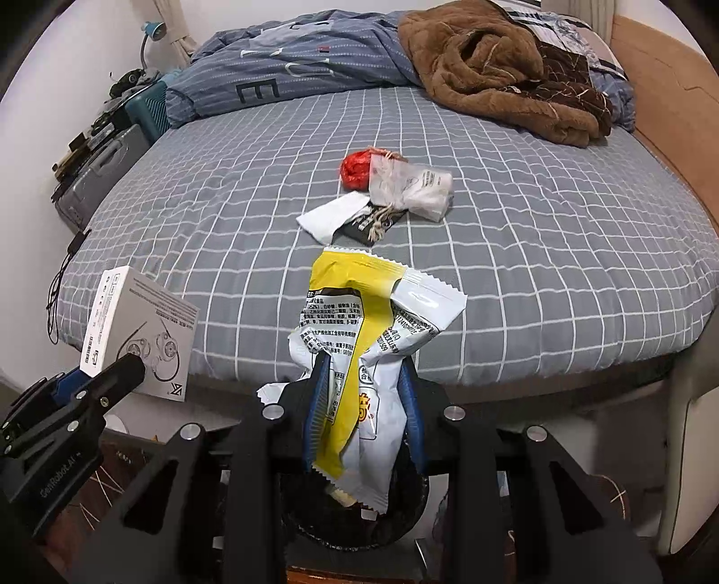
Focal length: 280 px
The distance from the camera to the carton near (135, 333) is 118 mm.
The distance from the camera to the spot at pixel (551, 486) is 41 mm.
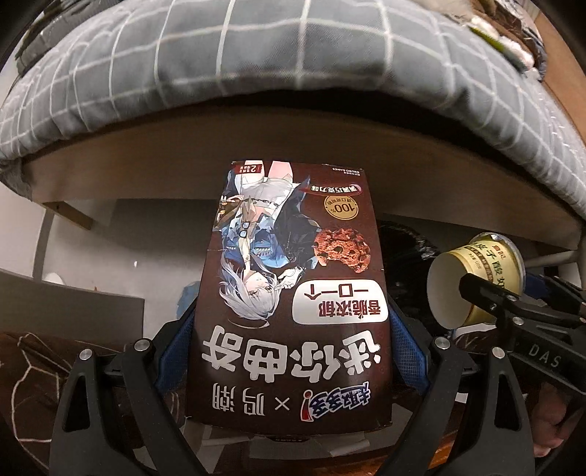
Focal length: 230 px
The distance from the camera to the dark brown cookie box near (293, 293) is 93 mm.
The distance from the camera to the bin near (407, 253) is 303 mm.
